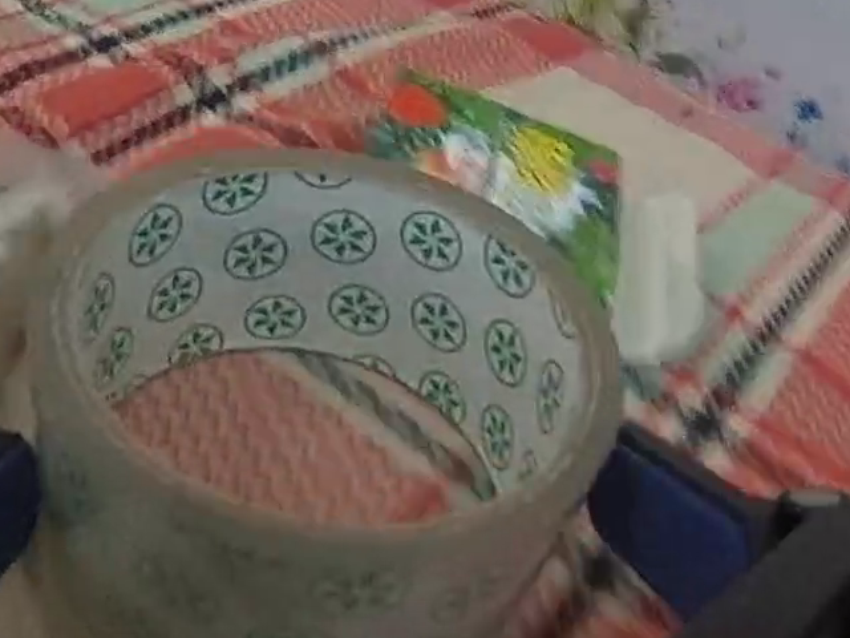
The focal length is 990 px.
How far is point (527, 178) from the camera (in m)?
0.211
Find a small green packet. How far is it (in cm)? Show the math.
Location: (547, 177)
Edges: (396, 90), (618, 233)
Span in pixels = sqrt((618 - 396)^2 + (233 - 90)^2) = 264 px
Real span ≈ 5.8 cm
Depth = focal length * real span / span in pixels = 990 * 5.8 / 264 = 21.8 cm
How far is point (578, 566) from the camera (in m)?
0.155
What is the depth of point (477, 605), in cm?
11.0
